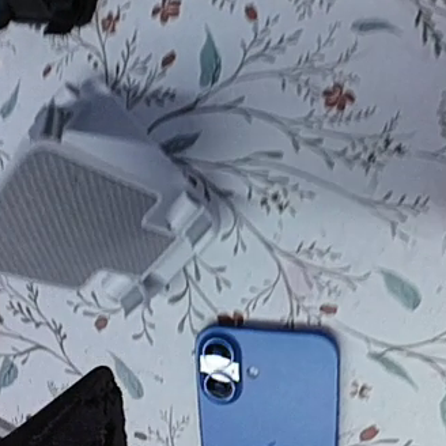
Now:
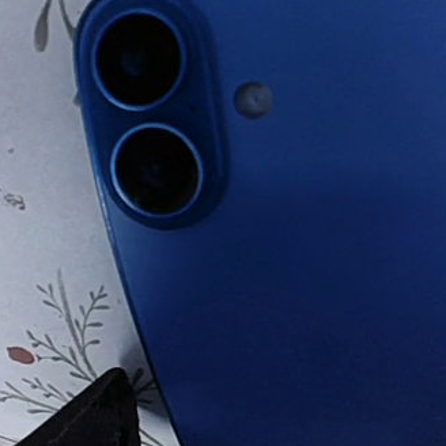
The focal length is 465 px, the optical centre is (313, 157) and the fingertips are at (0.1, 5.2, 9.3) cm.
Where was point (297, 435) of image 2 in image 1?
out of view
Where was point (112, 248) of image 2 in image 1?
[198, 405]
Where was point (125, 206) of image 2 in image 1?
[206, 394]
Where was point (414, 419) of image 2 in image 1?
out of view
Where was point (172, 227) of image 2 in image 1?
[220, 404]
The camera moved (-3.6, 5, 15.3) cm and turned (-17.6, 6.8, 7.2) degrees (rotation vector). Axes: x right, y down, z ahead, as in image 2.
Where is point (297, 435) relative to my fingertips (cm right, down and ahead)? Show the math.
In image 1: out of view, so can't triangulate
Depth ≈ 8.9 cm
Right of the camera ≈ -0.4 cm
Down from the camera ≈ 6.1 cm
From the fingertips = (right, down, depth) - fingertips = (-0.4, 6.1, 8.9) - (0.1, 5.2, 9.3) = (-0.5, 0.9, -0.4) cm
Between the fingers? yes
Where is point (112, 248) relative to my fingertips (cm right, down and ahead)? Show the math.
In image 1: (198, 405)
Lens distortion: large, but it mostly cancels out here
With the camera's turn undone = (198, 405) rotated by (17.6, -6.8, -7.2) degrees = (175, 262)
Parallax in x = 175 - 112 = 63 px
Pixels from centre = 175 - 313 = -138 px
Depth = (focal length × move right - pixels from centre × move ahead) / parallax = (465 × (-3.6) - (-138) × 15.3) / 63 = (-1674 - (-2111.4)) / 63 = 437.4 / 63 = 6.9 cm
Right of the camera ≈ -3.3 cm
Down from the camera ≈ 1.5 cm
From the fingertips = (right, down, depth) - fingertips = (-3.3, 1.5, 6.9) - (0.1, 5.2, 9.3) = (-3.4, -3.7, -2.4) cm
Between the fingers? no
